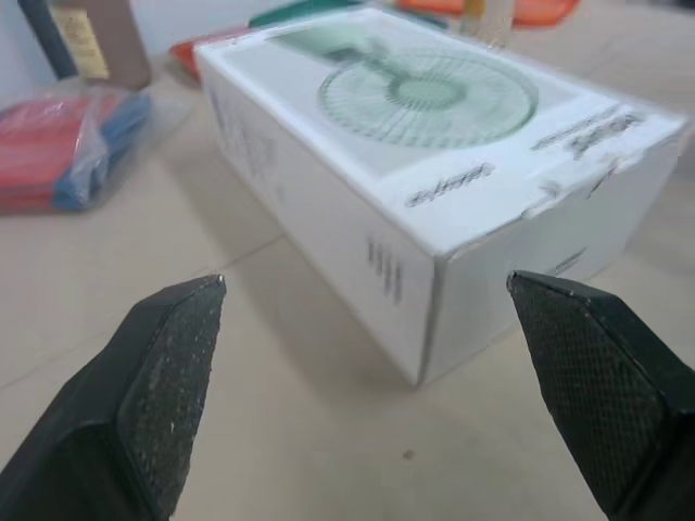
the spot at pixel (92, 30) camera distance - 40 centimetres
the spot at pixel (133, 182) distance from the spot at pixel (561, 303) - 33 centimetres
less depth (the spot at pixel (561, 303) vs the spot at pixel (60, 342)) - the spot at pixel (561, 303)
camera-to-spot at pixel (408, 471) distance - 16 centimetres
